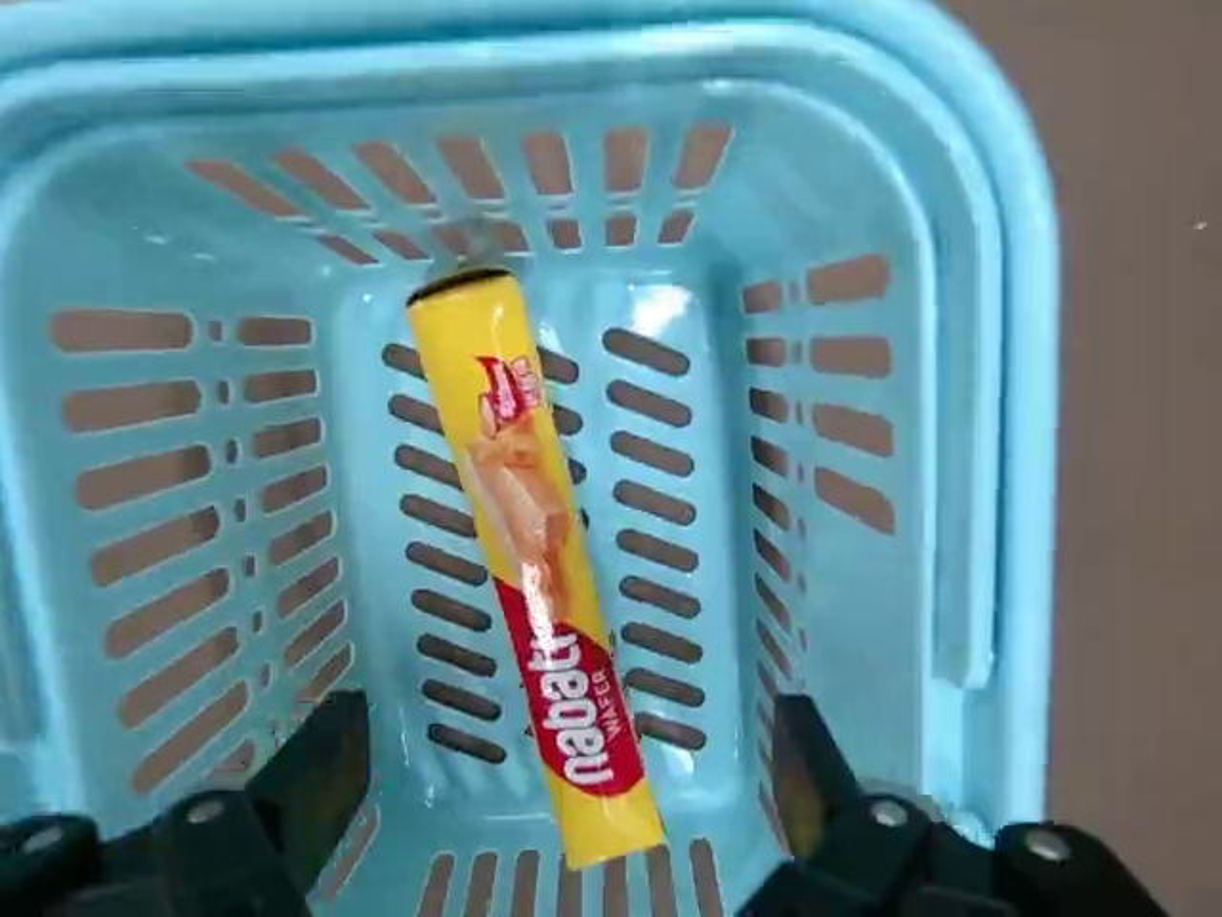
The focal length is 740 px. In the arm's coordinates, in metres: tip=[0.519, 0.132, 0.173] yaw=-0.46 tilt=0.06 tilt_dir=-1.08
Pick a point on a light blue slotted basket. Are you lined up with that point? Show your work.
Light blue slotted basket: pixel (770, 218)
Where the gripper would land: (580, 591)
Gap right in the picture ~ 0.059 m
Gap up in the picture ~ 0.113 m
Picture right, in the arm's axes = (cos(yaw), sin(yaw)) = (cos(-0.46), sin(-0.46)) = (0.896, -0.444)
Picture up, in the arm's axes = (-sin(yaw), cos(yaw)) = (0.444, 0.896)
Move = gap right * picture right + gap up * picture up = 0.059 * (0.896, -0.444) + 0.113 * (0.444, 0.896) = (0.103, 0.075) m
New position = tip + move = (0.519, 0.132) + (0.103, 0.075) = (0.622, 0.207) m
Distance to move = sqrt(0.103**2 + 0.075**2) = 0.127 m
Lined up (within 0.02 m)? 0.127 >= 0.02, so no
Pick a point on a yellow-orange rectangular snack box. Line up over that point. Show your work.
Yellow-orange rectangular snack box: pixel (468, 319)
Where the gripper would land: (580, 591)
Gap right in the picture ~ -0.031 m
Gap up in the picture ~ 0.084 m
Picture right, in the arm's axes = (cos(yaw), sin(yaw)) = (cos(-0.46), sin(-0.46)) = (0.896, -0.444)
Picture up, in the arm's axes = (-sin(yaw), cos(yaw)) = (0.444, 0.896)
Move = gap right * picture right + gap up * picture up = -0.031 * (0.896, -0.444) + 0.084 * (0.444, 0.896) = (0.010, 0.089) m
New position = tip + move = (0.519, 0.132) + (0.010, 0.089) = (0.529, 0.221) m
Distance to move = sqrt(0.010**2 + 0.089**2) = 0.090 m
Lined up before moving (within 0.02 m)? 0.090 >= 0.02, so no
